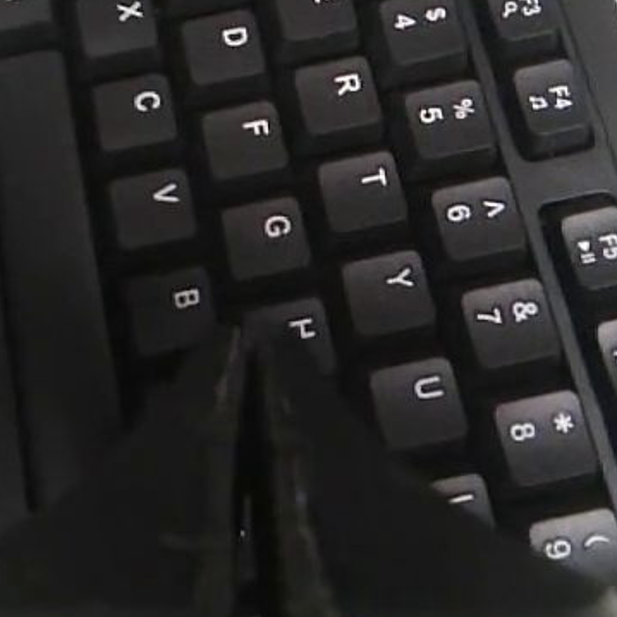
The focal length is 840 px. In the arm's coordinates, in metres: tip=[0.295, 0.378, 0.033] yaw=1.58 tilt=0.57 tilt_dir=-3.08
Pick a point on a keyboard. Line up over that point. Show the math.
Keyboard: pixel (268, 74)
Spot straight below the gripper: (249, 423)
Offset right in the picture ≈ 0.004 m
Offset up in the picture ≈ 0.065 m
Picture right, in the arm's axes = (cos(yaw), sin(yaw)) = (cos(1.58), sin(1.58)) = (-0.009, 1.000)
Picture up, in the arm's axes = (-sin(yaw), cos(yaw)) = (-1.000, -0.009)
Move = offset right * picture right + offset up * picture up = 0.004 * (-0.009, 1.000) + 0.065 * (-1.000, -0.009) = (-0.065, 0.003) m
Target = tip + move = (0.295, 0.378) + (-0.065, 0.003) = (0.230, 0.381) m
Distance to move = sqrt((-0.065)^2 + 0.003^2) = 0.065 m
Lined up before the move (within 0.02 m)? 0.065 >= 0.02, so no
